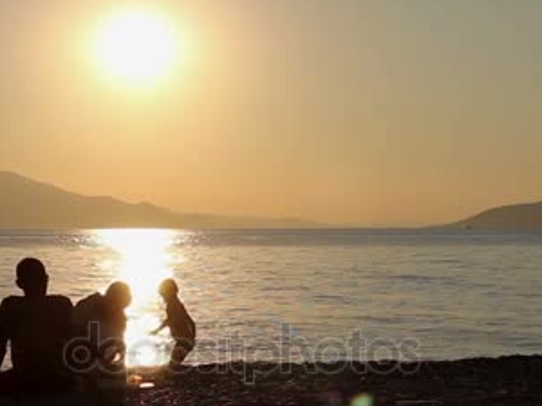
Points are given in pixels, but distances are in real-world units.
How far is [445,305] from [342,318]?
23.1 feet

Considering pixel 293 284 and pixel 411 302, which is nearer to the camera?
pixel 411 302

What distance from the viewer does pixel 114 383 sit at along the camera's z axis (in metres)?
13.8

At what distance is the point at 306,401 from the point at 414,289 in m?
45.6

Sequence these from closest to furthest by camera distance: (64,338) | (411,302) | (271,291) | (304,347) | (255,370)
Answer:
(64,338) → (255,370) → (304,347) → (411,302) → (271,291)

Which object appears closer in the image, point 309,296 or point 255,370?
point 255,370

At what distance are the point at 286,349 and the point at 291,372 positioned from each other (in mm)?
11649

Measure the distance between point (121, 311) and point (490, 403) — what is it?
5.41 m

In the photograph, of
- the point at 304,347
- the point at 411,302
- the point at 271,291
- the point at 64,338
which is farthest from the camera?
the point at 271,291

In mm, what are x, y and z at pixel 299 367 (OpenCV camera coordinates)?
(486, 2859, 17584)

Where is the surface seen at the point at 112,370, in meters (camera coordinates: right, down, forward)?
(-2.20, 2.34, 14.01)

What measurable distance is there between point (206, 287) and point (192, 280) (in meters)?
11.0

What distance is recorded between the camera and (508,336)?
3166 cm

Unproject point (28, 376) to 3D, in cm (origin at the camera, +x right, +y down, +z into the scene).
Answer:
(-305, 217, 1258)

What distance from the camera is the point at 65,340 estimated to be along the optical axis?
1258 centimetres

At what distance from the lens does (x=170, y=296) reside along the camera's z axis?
18.2 m

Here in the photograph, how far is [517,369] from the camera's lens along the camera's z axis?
1686cm

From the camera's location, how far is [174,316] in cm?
1844

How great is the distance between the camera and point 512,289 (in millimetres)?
55951

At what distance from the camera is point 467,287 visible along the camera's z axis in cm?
5777

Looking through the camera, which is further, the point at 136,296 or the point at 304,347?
the point at 136,296

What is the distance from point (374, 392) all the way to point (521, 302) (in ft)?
111

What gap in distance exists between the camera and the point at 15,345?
1246cm
